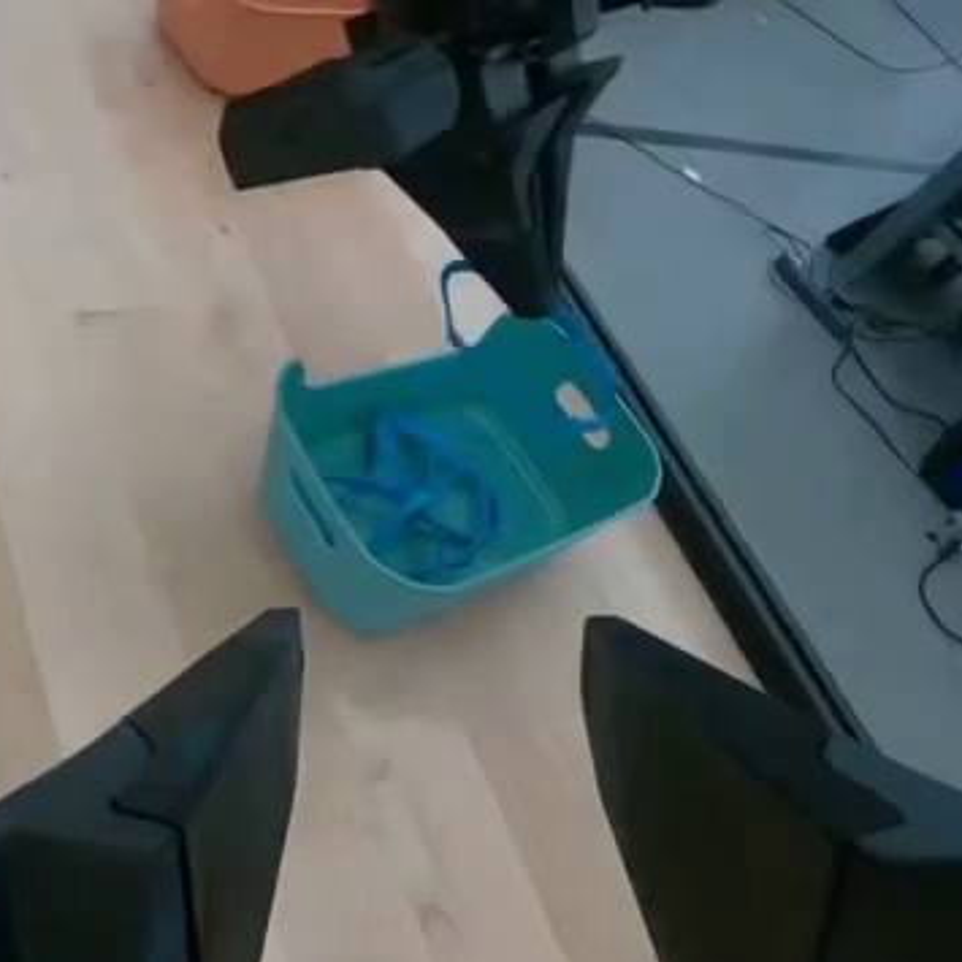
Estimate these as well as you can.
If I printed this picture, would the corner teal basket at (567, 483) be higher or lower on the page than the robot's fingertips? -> Higher.
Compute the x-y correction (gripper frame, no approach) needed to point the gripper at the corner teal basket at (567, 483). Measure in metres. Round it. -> Right: 0.08 metres, down: 0.08 metres.
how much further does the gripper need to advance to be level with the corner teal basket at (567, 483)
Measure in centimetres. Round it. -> 28 centimetres.
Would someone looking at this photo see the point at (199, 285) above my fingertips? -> Yes.
